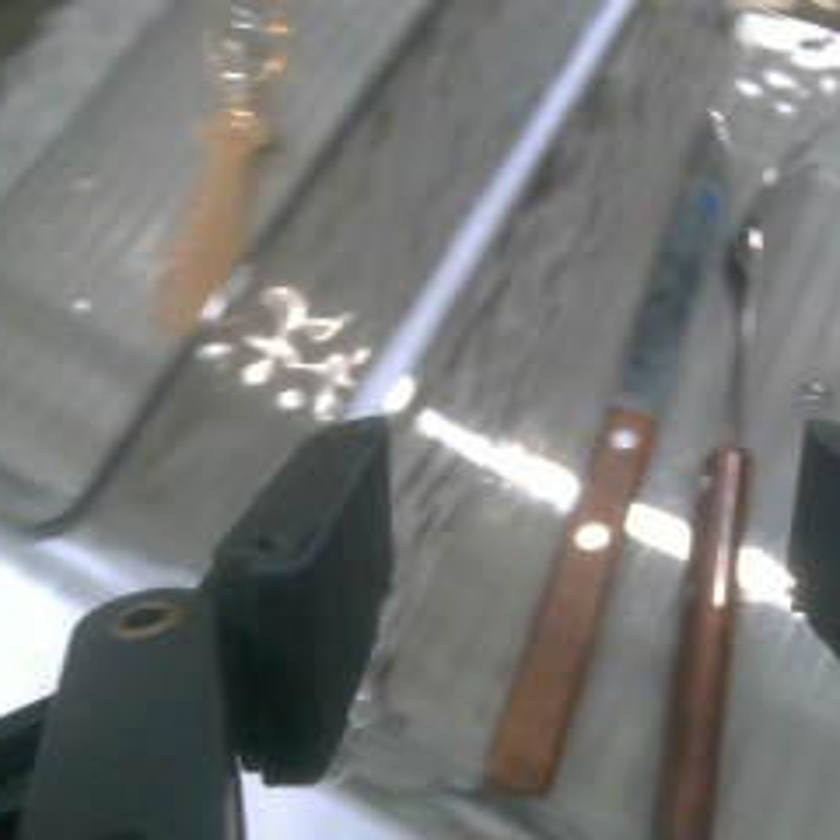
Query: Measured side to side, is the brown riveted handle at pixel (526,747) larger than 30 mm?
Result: no
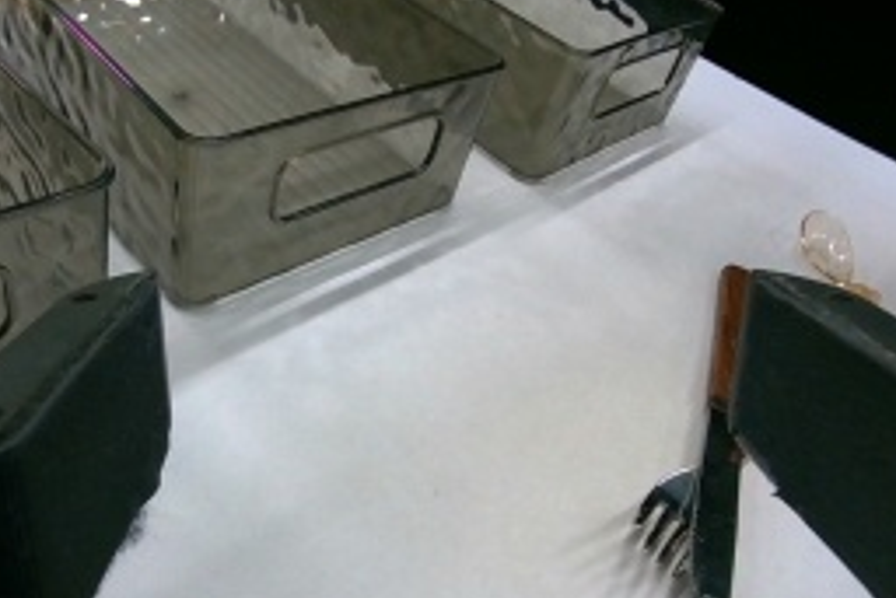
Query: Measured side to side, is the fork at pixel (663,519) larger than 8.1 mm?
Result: yes
